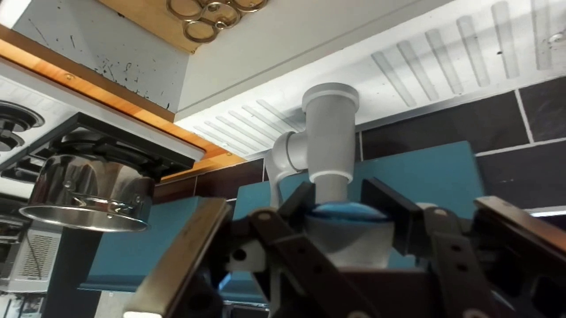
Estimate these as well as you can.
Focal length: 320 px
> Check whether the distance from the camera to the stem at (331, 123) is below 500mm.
Yep
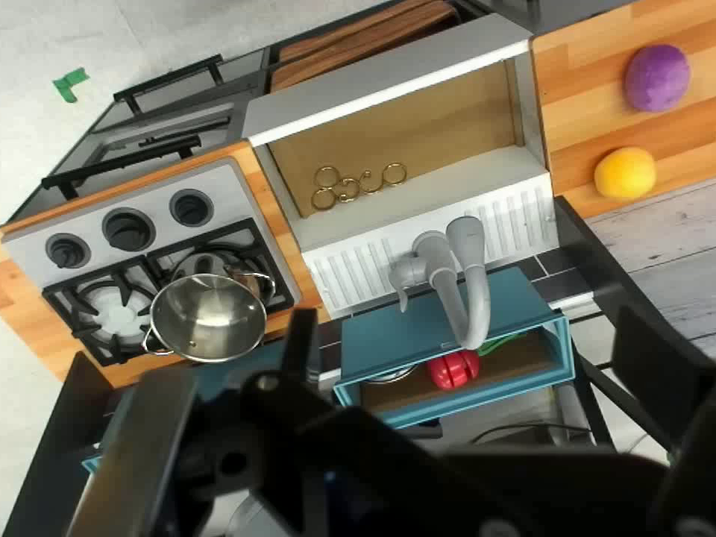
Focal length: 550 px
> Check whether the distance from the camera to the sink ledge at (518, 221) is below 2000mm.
Yep
